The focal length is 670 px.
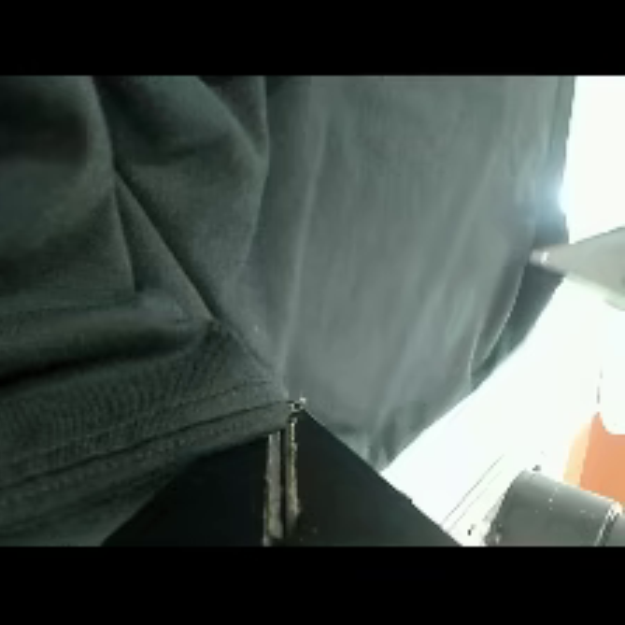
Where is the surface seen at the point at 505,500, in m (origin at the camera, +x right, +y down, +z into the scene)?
(0.153, 0.149, 0.537)

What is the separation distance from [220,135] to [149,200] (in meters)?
0.025

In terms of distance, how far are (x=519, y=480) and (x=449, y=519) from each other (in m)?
0.106

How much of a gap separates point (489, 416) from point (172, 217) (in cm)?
37.5

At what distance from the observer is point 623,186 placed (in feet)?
2.015

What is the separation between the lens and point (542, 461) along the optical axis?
0.630 metres

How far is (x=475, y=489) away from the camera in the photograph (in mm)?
491

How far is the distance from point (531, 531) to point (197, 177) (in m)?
0.454

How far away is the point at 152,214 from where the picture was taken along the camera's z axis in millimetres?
151

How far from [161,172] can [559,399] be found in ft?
1.833

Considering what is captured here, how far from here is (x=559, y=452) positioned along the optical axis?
0.680 metres

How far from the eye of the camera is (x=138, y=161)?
0.148 metres

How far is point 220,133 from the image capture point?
0.527ft

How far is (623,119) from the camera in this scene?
1.849ft

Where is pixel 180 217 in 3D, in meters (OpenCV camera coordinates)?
(-0.031, -0.022, 0.158)

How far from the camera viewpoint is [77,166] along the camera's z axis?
0.125 metres

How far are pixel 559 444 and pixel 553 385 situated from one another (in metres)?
0.097

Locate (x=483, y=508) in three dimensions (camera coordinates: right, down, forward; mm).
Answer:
(130, 150, 516)
